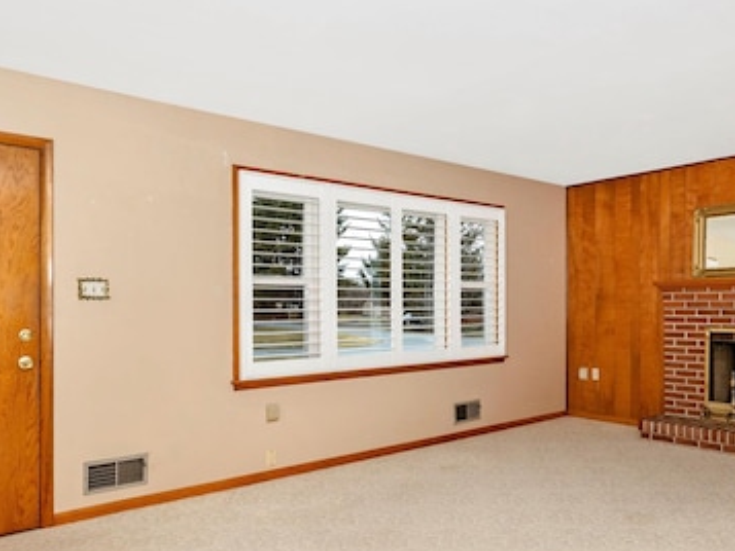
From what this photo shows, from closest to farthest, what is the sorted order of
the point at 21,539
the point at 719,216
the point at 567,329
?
the point at 21,539 < the point at 719,216 < the point at 567,329

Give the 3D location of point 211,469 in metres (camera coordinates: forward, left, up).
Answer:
(4.19, 0.96, -1.23)

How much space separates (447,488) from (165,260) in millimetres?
2224

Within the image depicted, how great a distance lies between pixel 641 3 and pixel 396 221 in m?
2.78

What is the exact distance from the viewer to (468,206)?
5.64m

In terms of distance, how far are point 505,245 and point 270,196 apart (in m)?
2.32

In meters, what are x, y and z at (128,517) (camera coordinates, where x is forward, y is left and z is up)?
(3.75, 1.30, -1.35)

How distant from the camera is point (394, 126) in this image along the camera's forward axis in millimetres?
4512

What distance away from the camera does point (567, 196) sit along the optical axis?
21.4 feet

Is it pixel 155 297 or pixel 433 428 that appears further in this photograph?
pixel 433 428

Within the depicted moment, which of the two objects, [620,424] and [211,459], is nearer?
[211,459]

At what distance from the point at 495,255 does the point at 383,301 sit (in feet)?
4.49

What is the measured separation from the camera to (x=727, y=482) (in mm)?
3900

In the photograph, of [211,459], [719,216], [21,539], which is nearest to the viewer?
[21,539]

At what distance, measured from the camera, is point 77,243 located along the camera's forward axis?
3.82 m

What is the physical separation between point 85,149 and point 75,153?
60 millimetres

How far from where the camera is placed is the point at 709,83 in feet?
11.4

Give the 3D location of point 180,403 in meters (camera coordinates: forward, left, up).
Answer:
(4.10, 1.11, -0.79)

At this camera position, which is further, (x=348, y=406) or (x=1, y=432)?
(x=348, y=406)

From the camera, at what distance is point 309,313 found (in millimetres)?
4682

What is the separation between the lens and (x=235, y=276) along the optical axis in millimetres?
4354

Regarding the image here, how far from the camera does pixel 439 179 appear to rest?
17.9ft

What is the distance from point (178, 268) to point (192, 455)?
115 centimetres
